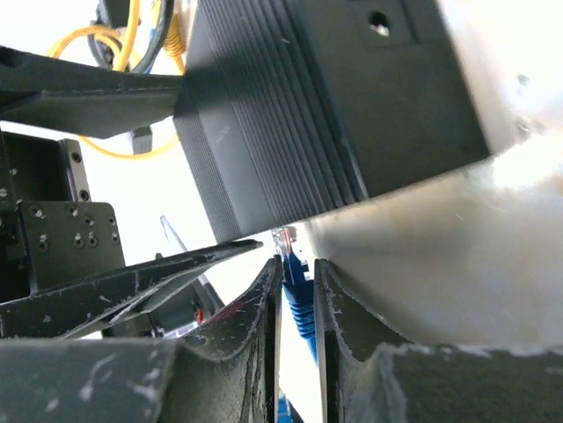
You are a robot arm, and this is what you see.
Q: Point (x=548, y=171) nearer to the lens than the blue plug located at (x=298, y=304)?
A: Yes
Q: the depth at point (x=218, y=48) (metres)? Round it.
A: The depth is 0.10 metres.
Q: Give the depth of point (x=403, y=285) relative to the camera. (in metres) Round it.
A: It's about 0.10 metres away.
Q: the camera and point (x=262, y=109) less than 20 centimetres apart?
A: Yes
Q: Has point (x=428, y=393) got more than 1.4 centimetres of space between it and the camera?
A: Yes
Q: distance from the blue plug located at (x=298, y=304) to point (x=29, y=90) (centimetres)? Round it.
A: Roughly 13 centimetres.
